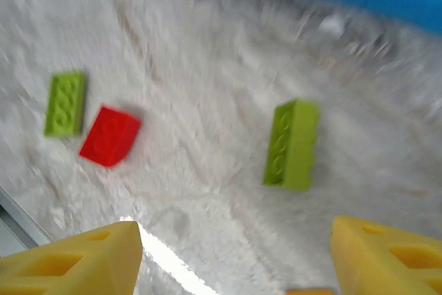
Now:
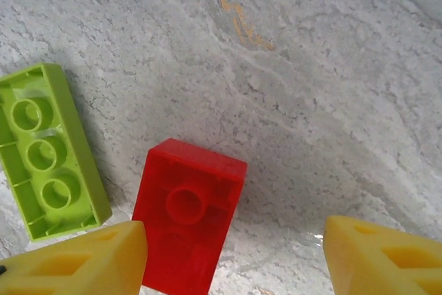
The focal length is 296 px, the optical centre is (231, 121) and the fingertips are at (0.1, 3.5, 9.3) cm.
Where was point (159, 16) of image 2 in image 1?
[127, 65]
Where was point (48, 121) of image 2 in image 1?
[71, 92]
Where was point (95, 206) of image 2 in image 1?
[73, 131]
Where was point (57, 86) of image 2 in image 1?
[80, 81]
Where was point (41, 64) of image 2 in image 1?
[78, 72]
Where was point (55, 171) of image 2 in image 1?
[65, 111]
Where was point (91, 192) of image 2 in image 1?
[74, 123]
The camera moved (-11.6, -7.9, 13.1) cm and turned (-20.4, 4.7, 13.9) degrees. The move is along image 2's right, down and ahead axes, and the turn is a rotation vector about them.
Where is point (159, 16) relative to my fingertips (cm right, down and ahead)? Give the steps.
Match in image 1: (127, 65)
Lens distortion: small
Without the rotation = (127, 65) rotated by (20.4, -4.7, -13.9) degrees = (56, -24)
Shift in x = 56 − 159 = -103 px
Pixels from centre = 56 − 231 = -175 px
Depth = (focal length × move right − pixels from centre × move ahead) ÷ shift = (296 × (-11.6) − (-175) × 13.1) ÷ (-103) = (-3433.6 − (-2292.5)) ÷ (-103) = -1141.1 ÷ (-103) = 11.1 cm
Right of the camera = (x − centre x) × depth ÷ focal length = (159 − 231) × 11.1 ÷ 296 = -2.7 cm
Down from the camera = (y − centre y) × depth ÷ focal length = (16 − 121) × 11.1 ÷ 296 = -3.9 cm
Offset = (right, down, depth) − fingertips = (-2.7, -3.9, 11.1) − (0.1, 3.5, 9.3) = (-2.8, -7.4, 1.8) cm
Between the fingers? no
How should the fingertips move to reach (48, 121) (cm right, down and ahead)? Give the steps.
Match in image 1: (71, 92)
Lens distortion: small
Without the rotation = (71, 92) rotated by (20.4, -4.7, -13.9) degrees = (7, 24)
Shift in y = 24 − 121 = -97 px
Pixels from centre = 24 − 121 = -97 px
Depth = (focal length × move down − pixels from centre × move ahead) ÷ shift = (296 × (-7.9) − (-97) × 13.1) ÷ (-97) = (-2338.4 − (-1270.7)) ÷ (-97) = -1067.7 ÷ (-97) = 11.0 cm
Right of the camera = (x − centre x) × depth ÷ focal length = (48 − 231) × 11.0 ÷ 296 = -6.8 cm
Down from the camera = (y − centre y) × depth ÷ focal length = (121 − 121) × 11.0 ÷ 296 = 0.0 cm
Offset = (right, down, depth) − fingertips = (-6.8, 0.0, 11.0) − (0.1, 3.5, 9.3) = (-6.9, -3.5, 1.7) cm
Between the fingers? no
